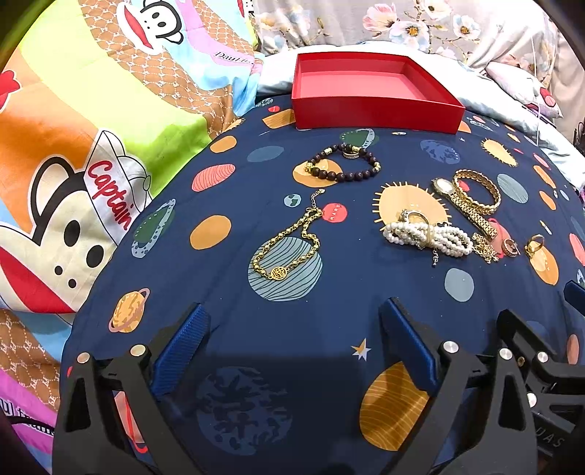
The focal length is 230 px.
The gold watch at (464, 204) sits 15.2 cm from the camera.
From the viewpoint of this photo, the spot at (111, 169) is 17.0 cm away.
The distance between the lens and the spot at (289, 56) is 68.8 cm.
